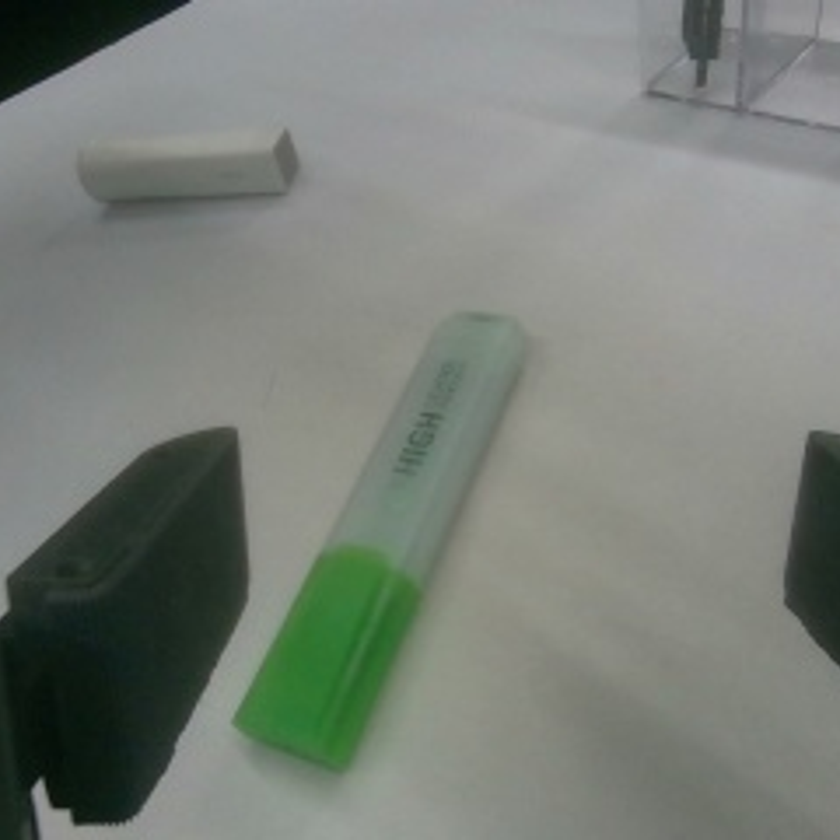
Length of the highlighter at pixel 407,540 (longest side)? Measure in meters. 0.116m
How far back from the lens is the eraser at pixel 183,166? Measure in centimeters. 30.0cm
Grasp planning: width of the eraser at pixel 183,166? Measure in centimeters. 2.4cm
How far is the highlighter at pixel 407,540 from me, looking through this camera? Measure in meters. 0.166m
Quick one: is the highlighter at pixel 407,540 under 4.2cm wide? Yes
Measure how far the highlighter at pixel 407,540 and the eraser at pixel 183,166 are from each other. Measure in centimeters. 20.7cm
